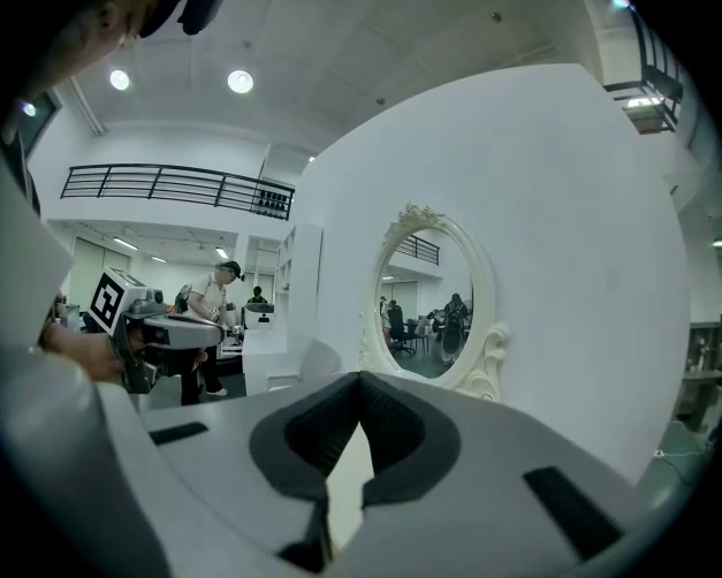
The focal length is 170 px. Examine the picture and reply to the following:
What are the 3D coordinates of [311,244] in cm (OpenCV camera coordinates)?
(-44.5, -39.9, 150.0)

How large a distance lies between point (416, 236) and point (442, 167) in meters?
0.300

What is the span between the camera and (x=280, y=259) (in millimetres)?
1977

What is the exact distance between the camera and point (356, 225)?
1053 mm

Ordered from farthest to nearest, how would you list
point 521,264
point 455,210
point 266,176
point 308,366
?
point 266,176 → point 308,366 → point 455,210 → point 521,264

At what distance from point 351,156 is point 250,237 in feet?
8.866

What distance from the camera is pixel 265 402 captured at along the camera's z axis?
5.8 cm

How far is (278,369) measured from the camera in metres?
1.276

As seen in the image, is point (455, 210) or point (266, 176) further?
point (266, 176)

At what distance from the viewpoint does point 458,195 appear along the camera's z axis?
20.04 inches

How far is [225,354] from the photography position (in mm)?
1491

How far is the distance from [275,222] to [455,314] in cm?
366.3

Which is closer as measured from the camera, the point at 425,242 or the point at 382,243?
the point at 425,242

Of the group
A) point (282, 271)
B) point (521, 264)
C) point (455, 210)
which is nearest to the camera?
point (521, 264)

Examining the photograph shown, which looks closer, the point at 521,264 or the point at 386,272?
the point at 521,264

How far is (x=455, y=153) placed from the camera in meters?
0.511

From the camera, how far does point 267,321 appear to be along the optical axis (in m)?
2.409

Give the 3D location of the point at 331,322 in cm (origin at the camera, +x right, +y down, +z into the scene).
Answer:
(-21.5, 24.5, 122.4)

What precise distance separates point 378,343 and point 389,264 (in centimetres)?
36.2

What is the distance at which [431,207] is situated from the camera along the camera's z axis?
60.2cm

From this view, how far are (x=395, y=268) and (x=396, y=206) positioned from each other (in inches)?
11.91

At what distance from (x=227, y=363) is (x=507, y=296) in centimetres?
297.5

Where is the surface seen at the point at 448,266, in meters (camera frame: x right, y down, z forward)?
(0.288, -0.074, 0.534)
